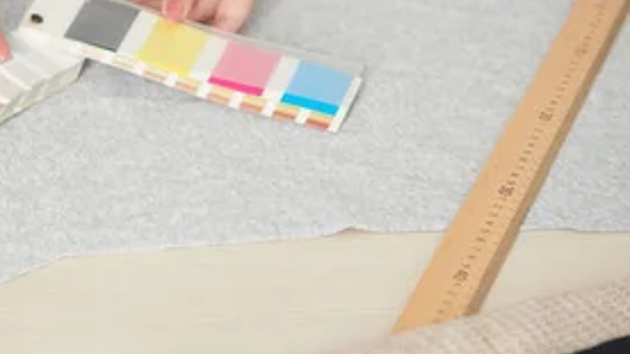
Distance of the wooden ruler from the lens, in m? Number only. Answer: 1.46
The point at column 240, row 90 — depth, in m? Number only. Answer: 1.50
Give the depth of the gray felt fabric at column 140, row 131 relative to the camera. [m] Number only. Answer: 1.48
